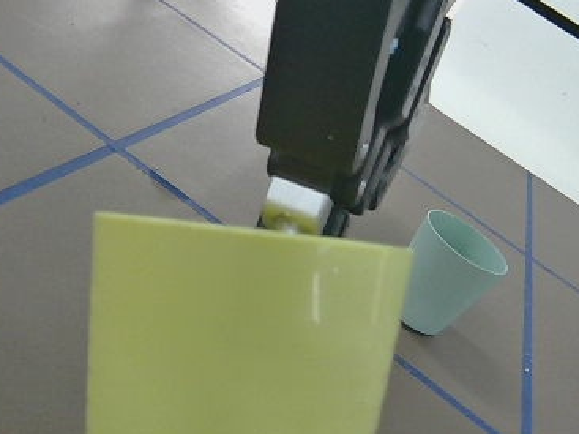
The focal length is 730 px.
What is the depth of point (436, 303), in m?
0.60
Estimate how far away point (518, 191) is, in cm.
112.2
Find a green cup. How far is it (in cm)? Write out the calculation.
Location: (455, 264)
Endpoints: (410, 245), (470, 305)
Size in the image = √((470 − 410)² + (305 − 245)²) = 85 px
Actual size ≈ 6.8 cm
Depth = focal length × actual size ÷ size in the image = 730 × 6.8 ÷ 85 = 58.4 cm
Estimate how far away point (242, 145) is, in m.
0.75
